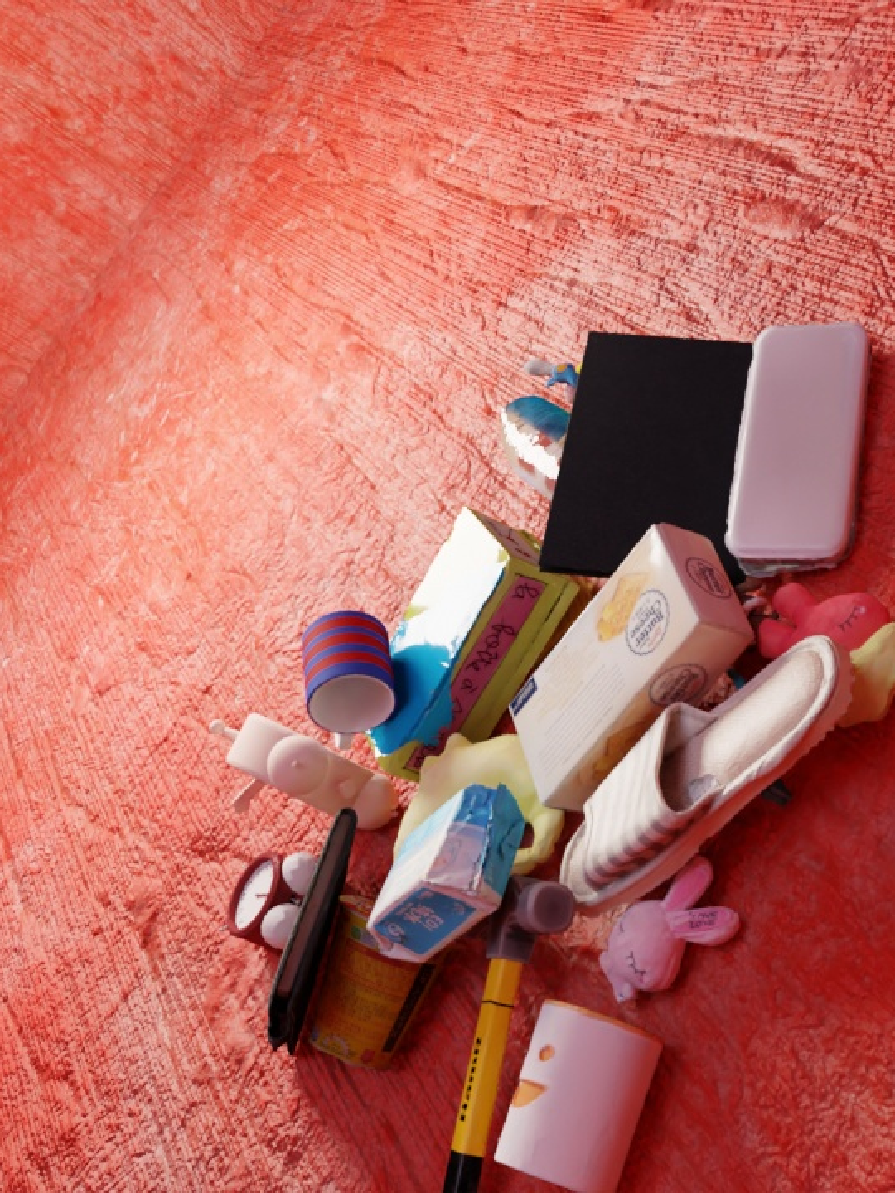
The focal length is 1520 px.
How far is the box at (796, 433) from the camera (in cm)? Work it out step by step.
Endpoints: (812, 324), (785, 571)
Actual span ≈ 18.7 cm
Span in the image = √((812 - 785)² + (571 - 324)²) = 248 px
Distance = focal length × actual span / span in the image = 1520 × 18.7 / 248 = 114.6 cm
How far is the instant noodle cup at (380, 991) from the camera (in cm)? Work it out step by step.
Endpoints: (371, 899), (330, 1055)
Actual span ≈ 12.5 cm
Span in the image = √((371 - 330)² + (1055 - 899)²) = 161 px
Distance = focal length × actual span / span in the image = 1520 × 12.5 / 161 = 118.0 cm
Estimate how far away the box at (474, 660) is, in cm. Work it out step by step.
Endpoints: (529, 536), (392, 776)
Actual span ≈ 23.6 cm
Span in the image = √((529 - 392)² + (776 - 536)²) = 276 px
Distance = focal length × actual span / span in the image = 1520 × 23.6 / 276 = 130.0 cm
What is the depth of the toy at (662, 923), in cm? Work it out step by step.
Endpoints: (615, 1000), (734, 911)
Actual span ≈ 10.0 cm
Span in the image = √((734 - 615)² + (1000 - 911)²) = 149 px
Distance = focal length × actual span / span in the image = 1520 × 10.0 / 149 = 102.0 cm
